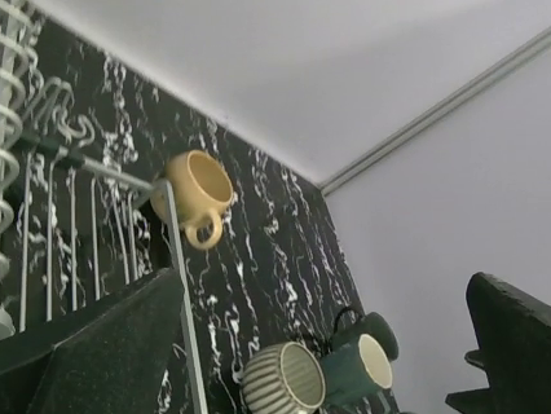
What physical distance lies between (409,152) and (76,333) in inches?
45.87

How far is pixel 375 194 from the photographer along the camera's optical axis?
1210 millimetres

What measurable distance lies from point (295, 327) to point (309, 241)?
0.844 feet

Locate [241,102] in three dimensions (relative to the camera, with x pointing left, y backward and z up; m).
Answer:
(0.066, -1.031, 0.209)

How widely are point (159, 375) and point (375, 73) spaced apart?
0.999 metres

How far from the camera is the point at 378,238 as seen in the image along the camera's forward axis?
1162mm

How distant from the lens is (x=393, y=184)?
118.7 cm

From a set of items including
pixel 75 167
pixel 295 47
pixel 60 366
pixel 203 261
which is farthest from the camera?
pixel 295 47

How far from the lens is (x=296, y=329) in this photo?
82.6 centimetres

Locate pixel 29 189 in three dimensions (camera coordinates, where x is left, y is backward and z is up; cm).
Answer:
(26.4, -57.3, 1.9)

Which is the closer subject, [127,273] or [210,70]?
[127,273]

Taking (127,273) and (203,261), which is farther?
(203,261)

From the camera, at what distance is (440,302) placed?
101.1cm

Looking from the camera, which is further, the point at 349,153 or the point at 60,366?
the point at 349,153

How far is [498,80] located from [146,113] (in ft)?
2.524

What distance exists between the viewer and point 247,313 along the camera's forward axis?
0.747 m

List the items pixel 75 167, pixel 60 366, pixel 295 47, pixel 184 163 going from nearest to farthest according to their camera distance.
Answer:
pixel 60 366 → pixel 75 167 → pixel 184 163 → pixel 295 47

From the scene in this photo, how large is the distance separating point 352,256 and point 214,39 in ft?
1.853

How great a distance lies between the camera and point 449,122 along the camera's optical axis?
3.764 feet

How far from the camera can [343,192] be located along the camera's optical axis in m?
1.273

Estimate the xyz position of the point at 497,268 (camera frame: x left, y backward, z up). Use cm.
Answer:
(-44.2, -96.1, -12.2)

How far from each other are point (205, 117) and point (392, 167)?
0.478 m

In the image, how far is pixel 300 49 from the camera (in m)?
0.958
